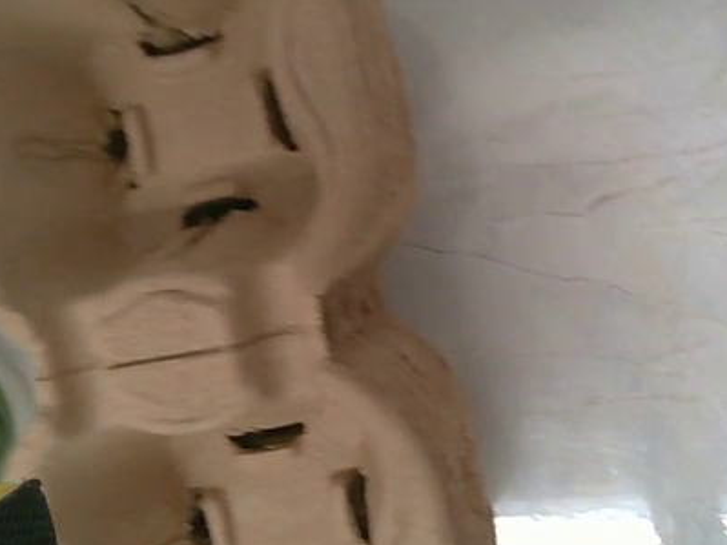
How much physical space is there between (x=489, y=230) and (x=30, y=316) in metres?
0.135

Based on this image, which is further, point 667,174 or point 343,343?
point 667,174

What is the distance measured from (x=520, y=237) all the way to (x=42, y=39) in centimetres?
14.7

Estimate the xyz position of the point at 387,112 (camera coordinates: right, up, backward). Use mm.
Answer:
(5, 34, -152)

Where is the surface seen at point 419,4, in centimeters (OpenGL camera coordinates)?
(1.8, 8.7, -22.8)

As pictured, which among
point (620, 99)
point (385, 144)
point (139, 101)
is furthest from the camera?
point (620, 99)

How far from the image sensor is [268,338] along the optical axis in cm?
15.4

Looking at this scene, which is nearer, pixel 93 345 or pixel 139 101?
pixel 93 345

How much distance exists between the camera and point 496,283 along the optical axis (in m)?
0.232

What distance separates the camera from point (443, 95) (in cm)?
23.0

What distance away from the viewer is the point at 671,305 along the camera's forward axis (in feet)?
0.714

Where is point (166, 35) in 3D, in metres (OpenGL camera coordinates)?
(-0.052, 0.063, -0.189)

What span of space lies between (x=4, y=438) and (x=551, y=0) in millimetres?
250

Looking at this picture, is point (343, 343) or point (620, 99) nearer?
point (343, 343)

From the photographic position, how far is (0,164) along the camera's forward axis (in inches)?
6.65

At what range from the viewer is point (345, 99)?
14.3cm

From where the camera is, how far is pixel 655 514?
226mm

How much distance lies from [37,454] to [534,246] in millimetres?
151

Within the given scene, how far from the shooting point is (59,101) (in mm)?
184

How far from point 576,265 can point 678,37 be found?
2.96 inches

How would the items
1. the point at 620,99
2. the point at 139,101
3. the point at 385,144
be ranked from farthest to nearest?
the point at 620,99 → the point at 139,101 → the point at 385,144

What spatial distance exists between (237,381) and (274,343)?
0.011 meters

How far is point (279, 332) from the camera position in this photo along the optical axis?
153 millimetres
